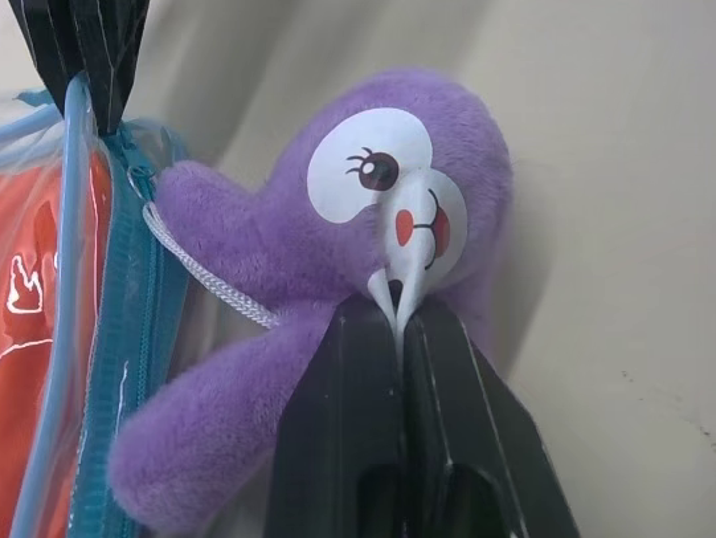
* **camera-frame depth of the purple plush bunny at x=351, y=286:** 10 centimetres
